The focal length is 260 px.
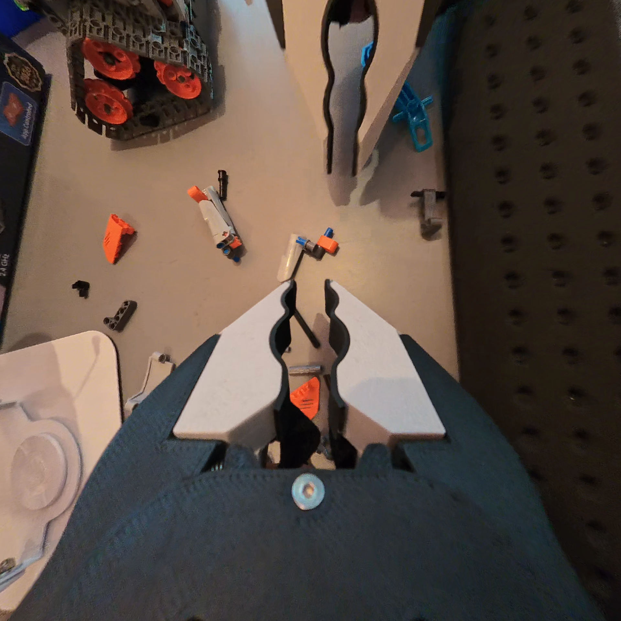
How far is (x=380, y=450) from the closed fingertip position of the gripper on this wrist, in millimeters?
105

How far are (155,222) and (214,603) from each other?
0.274 meters

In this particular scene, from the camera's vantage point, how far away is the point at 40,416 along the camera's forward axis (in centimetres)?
24.5

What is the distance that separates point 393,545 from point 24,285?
395mm

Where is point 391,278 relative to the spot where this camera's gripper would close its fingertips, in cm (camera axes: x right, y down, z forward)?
(5.9, -0.7, 3.7)

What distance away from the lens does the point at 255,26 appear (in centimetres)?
24.2

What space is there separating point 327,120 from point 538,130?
12.8cm

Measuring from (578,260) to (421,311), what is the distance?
0.085m

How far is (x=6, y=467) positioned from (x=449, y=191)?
0.450 metres

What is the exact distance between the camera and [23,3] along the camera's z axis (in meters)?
0.178

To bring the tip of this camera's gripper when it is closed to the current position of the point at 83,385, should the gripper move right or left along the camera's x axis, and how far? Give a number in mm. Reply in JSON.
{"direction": "left", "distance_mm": 207}

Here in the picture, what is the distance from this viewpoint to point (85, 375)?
238 mm

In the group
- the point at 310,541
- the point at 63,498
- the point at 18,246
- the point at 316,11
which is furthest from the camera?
the point at 18,246

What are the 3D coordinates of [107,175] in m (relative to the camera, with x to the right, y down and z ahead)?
(-0.206, -0.137, 0.264)

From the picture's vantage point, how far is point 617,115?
0.149 m

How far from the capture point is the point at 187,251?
0.232 meters

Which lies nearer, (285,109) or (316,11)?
(316,11)

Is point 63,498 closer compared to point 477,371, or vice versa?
point 477,371

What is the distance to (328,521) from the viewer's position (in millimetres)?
45

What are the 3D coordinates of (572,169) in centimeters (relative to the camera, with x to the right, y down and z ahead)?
(15.2, -8.2, 15.1)

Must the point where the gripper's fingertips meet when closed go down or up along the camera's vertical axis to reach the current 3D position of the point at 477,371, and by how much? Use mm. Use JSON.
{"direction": "down", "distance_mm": 52}

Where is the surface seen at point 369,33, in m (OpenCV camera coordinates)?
(0.048, -0.227, 0.214)

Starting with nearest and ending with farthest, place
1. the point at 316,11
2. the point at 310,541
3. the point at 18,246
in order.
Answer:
the point at 310,541, the point at 316,11, the point at 18,246

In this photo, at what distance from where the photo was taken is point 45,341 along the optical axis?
0.259 meters

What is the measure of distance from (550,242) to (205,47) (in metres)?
0.301

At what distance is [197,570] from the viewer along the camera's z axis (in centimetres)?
4.0
